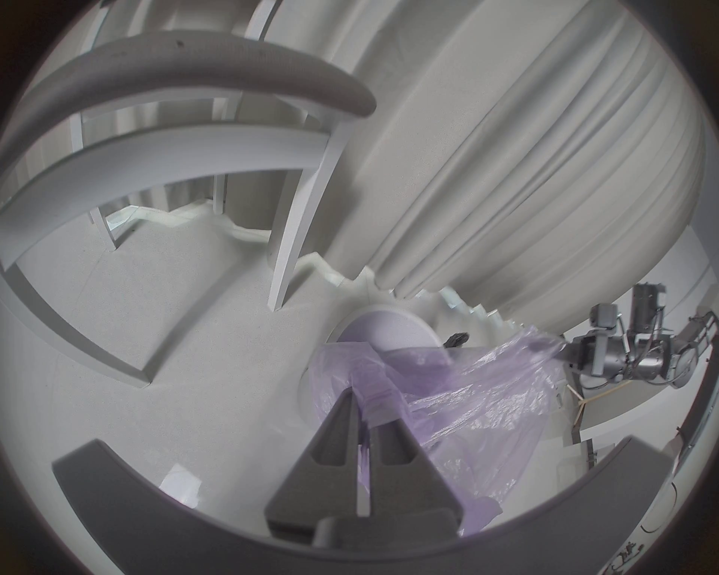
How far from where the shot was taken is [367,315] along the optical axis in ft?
0.921

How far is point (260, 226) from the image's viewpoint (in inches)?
19.84

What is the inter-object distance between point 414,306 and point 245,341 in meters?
0.561

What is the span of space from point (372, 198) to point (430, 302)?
523 mm

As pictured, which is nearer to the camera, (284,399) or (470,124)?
(470,124)

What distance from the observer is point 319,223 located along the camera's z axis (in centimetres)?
46.1

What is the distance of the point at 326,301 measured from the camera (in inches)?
21.23

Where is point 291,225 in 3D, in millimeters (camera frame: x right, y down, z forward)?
(-98, -90, 266)

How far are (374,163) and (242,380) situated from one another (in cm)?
52.3

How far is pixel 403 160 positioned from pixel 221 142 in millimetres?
333

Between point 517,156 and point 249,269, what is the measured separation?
666mm

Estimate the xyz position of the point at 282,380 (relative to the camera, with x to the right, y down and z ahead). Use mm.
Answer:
(-162, 196, 374)

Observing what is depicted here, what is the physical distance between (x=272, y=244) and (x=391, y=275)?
1.122 feet

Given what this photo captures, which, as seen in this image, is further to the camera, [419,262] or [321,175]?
[419,262]

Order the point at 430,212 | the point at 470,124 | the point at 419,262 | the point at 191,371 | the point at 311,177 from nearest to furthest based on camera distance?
1. the point at 311,177
2. the point at 470,124
3. the point at 191,371
4. the point at 430,212
5. the point at 419,262

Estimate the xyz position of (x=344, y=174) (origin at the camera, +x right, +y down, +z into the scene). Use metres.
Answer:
(-0.030, -0.234, 0.365)

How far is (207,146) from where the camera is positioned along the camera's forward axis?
92 millimetres

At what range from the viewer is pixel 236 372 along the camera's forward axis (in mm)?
335

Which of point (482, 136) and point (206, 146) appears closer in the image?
point (206, 146)

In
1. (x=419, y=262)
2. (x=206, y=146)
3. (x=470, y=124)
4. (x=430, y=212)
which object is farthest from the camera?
(x=419, y=262)

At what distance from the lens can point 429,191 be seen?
436 millimetres

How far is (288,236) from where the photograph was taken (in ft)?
0.918

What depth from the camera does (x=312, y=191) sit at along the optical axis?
0.215 metres
